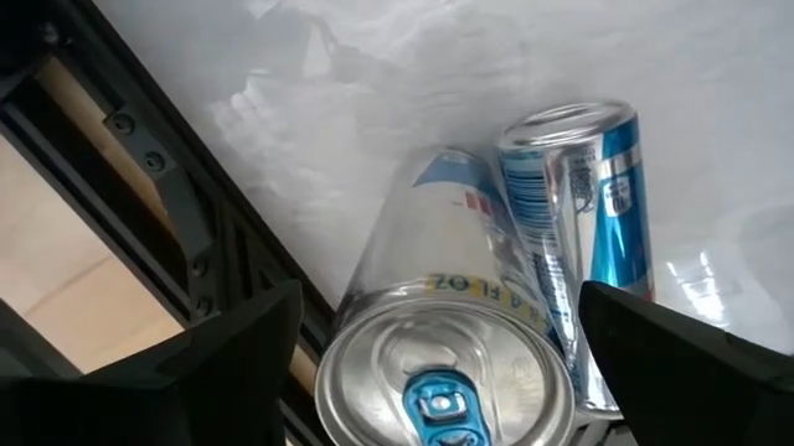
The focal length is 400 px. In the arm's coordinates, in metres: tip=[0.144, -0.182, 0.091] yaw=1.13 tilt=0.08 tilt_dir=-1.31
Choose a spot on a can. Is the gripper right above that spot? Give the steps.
Can: at (442, 373)
Spot straight below the gripper: (437, 296)
Offset right in the picture ≈ 0.000 m
Offset up in the picture ≈ 0.002 m
Picture right, in the arm's axes = (cos(yaw), sin(yaw)) = (cos(1.13), sin(1.13)) = (0.427, 0.904)
Picture up, in the arm's axes = (-sin(yaw), cos(yaw)) = (-0.904, 0.427)
Move = offset right × picture right + offset up × picture up = 0.000 × (0.427, 0.904) + 0.002 × (-0.904, 0.427) = (-0.002, 0.001) m
Target = tip + move = (0.144, -0.182) + (-0.002, 0.001) = (0.142, -0.181) m
Length of the move = √((-0.002)² + 0.001²) = 0.002 m
Lined up (within 0.02 m)? 0.002 < 0.02, so yes
